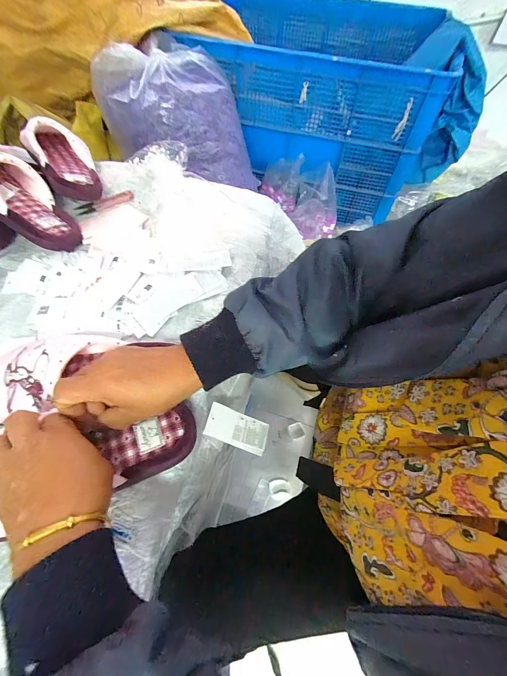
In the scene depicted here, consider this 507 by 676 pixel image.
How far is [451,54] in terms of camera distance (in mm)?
849

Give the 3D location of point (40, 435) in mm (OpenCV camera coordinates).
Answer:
(-185, 85, 257)

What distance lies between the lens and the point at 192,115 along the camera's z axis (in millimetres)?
831

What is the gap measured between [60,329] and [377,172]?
117.2 cm

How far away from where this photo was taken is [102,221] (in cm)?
50.5

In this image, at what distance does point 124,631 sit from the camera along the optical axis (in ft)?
0.554

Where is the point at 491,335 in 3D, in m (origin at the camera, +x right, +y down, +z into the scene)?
(0.119, -0.001, 0.143)

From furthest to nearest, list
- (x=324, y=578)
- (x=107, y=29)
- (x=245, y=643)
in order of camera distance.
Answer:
1. (x=107, y=29)
2. (x=324, y=578)
3. (x=245, y=643)

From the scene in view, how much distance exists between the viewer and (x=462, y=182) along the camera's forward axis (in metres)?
1.409

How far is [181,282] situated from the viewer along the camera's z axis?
0.437 metres

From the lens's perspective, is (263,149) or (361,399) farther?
(263,149)

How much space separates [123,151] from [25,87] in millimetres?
387

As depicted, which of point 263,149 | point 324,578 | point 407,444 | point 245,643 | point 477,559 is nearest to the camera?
point 477,559

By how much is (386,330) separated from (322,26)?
134.5 cm

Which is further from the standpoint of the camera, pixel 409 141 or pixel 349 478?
pixel 409 141

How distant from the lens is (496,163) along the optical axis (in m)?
1.376

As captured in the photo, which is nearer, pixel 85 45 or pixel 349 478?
pixel 349 478

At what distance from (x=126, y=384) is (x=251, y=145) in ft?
3.732

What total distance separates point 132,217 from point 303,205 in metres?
0.789

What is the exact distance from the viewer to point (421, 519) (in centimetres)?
17.0

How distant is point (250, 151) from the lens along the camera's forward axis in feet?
3.725

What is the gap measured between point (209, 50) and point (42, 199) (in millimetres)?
734

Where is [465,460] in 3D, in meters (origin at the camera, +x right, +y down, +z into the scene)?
(0.117, 0.068, 0.157)
